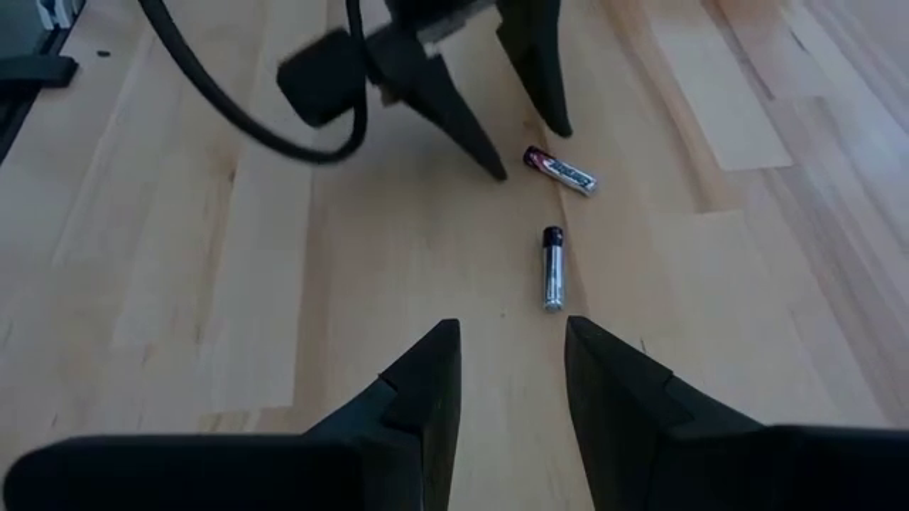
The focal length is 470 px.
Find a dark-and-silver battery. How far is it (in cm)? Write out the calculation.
Location: (554, 168)
Endpoints: (526, 153), (595, 189)
Apparent size = √((595 − 526)² + (189 − 153)²) = 78 px
Actual size ≈ 4.3 cm
Depth = focal length × actual size / apparent size = 470 × 4.3 / 78 = 25.9 cm
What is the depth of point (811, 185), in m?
0.251
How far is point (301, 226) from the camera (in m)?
0.251
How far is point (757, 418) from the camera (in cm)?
19.4
